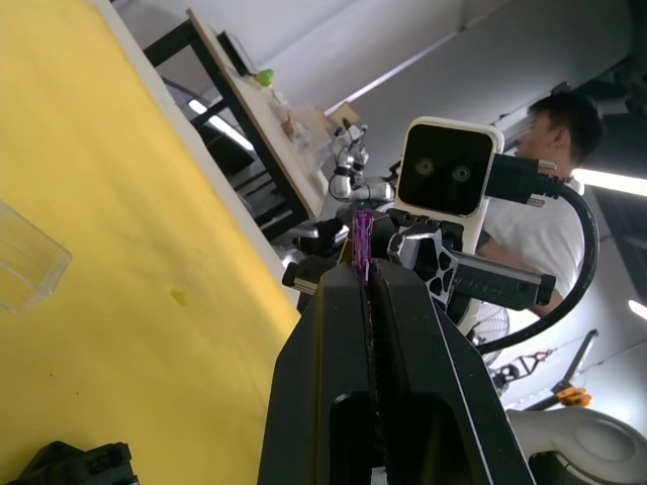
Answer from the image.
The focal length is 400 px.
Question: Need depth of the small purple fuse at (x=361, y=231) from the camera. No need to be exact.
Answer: The depth is 4 in.

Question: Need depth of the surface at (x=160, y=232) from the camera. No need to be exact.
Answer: The depth is 15 in.

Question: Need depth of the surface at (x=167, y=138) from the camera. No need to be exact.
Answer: The depth is 21 in.

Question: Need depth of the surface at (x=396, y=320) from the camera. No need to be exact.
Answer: The depth is 3 in.

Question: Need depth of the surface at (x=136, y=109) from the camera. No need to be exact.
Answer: The depth is 20 in.

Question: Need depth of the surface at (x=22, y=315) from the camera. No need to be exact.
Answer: The depth is 8 in.

